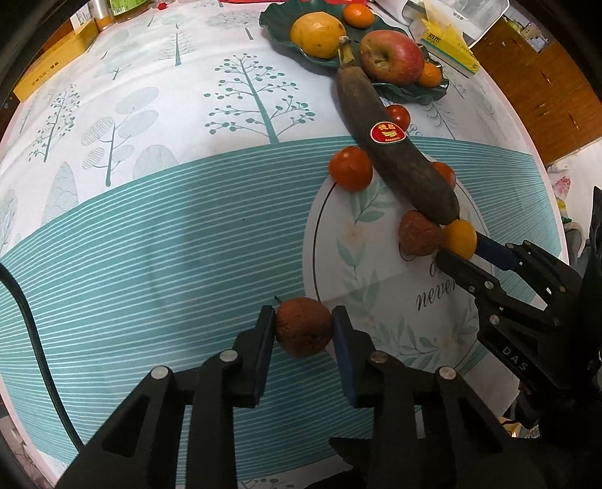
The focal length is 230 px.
How much distance separates the camera from the brown fruit near 303,326?
[A] 23 cm
[B] 15 cm
[C] 10 cm
C
Give me the depth of the striped tablecloth near 151,233.
[A] 6 cm
[B] 25 cm
[C] 12 cm
C
Pixel 231,147 is how far from the camera?
[A] 14 cm
[B] 8 cm
[C] 25 cm
[D] 5 cm
A
